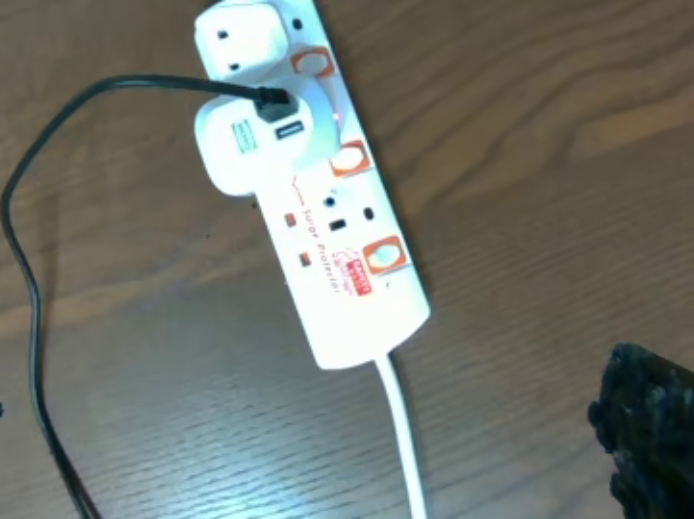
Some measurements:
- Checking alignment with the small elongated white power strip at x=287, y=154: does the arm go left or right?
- My answer: right.
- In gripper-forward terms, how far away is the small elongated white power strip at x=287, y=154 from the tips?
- 20.7 centimeters more.
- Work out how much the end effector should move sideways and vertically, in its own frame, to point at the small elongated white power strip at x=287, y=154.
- Go 1.1 centimeters to the right and 3.6 centimeters down.
